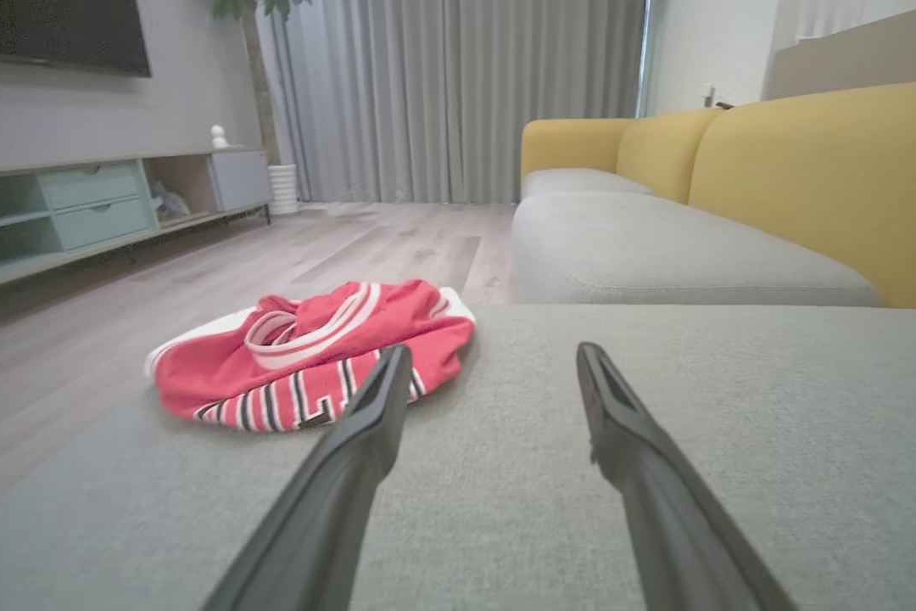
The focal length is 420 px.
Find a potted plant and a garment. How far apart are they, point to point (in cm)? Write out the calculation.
Potted plant: at (282, 192), depth ≈ 304.2 cm
Garment: at (263, 372), depth ≈ 30.9 cm
Gap across the image ≈ 170.9 cm
Depth gap = 304.2 - 30.9 = 273.3 cm
Straight-line distance = sqrt(gap across the image^2 + depth gap^2) = sqrt(170.9^2 + 273.3^2) = 322.3 cm
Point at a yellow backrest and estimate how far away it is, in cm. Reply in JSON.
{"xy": [877, 172], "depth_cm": 74.3}
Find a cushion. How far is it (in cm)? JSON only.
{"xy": [610, 247], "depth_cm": 78.6}
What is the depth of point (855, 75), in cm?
118.0
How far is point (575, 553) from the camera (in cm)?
18.9
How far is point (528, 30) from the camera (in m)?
3.243
